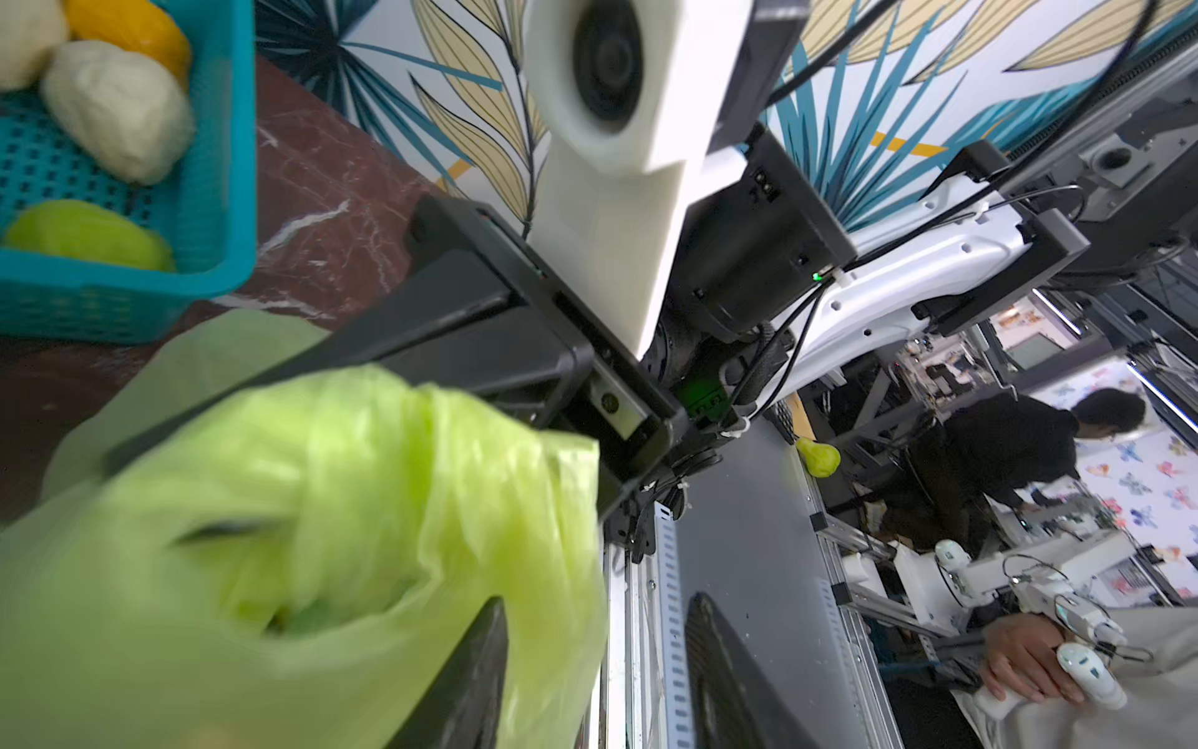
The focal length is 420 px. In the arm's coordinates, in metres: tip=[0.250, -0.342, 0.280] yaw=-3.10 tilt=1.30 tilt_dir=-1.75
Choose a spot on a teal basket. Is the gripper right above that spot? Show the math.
Teal basket: at (122, 313)
Spot straight below the gripper: (592, 612)
Error right in the picture: about -0.181 m
Error up in the picture: about 0.158 m
Picture right, in the arm's axes = (cos(yaw), sin(yaw)) = (cos(-3.10), sin(-3.10)) = (-0.999, -0.042)
Picture up, in the arm's axes = (-sin(yaw), cos(yaw)) = (0.042, -0.999)
Move = error right * picture right + error up * picture up = -0.181 * (-0.999, -0.042) + 0.158 * (0.042, -0.999) = (0.187, -0.150) m
Goal = tip + move = (0.250, -0.342) + (0.187, -0.150) = (0.437, -0.492) m
Length of the move = sqrt(0.187^2 + (-0.150)^2) = 0.240 m
Lined up (within 0.02 m)? 0.240 >= 0.02, so no
